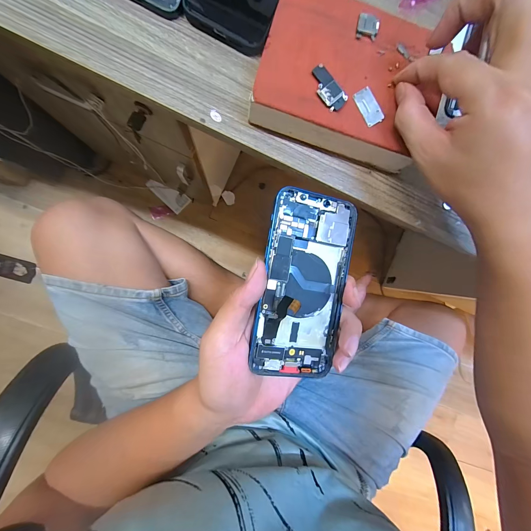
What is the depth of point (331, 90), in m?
0.219
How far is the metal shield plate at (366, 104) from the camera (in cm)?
22.6
